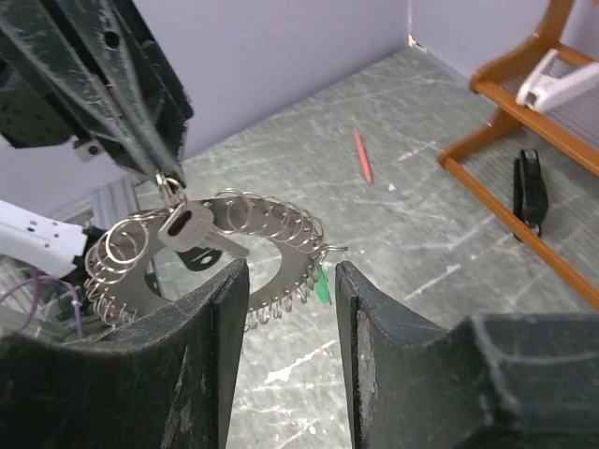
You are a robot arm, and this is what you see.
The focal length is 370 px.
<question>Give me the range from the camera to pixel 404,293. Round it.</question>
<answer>54 cm.</answer>
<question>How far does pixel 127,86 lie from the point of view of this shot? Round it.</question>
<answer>18 cm.</answer>
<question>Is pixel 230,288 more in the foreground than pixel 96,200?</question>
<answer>Yes.</answer>
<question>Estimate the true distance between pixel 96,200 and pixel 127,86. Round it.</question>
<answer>70 cm.</answer>
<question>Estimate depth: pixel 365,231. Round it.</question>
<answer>61 cm.</answer>
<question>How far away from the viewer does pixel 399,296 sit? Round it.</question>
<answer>54 cm.</answer>
